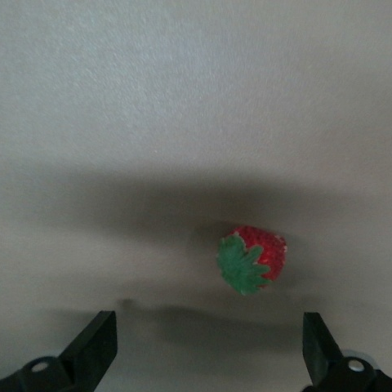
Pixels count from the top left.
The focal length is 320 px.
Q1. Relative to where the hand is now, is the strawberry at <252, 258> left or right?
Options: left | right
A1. right

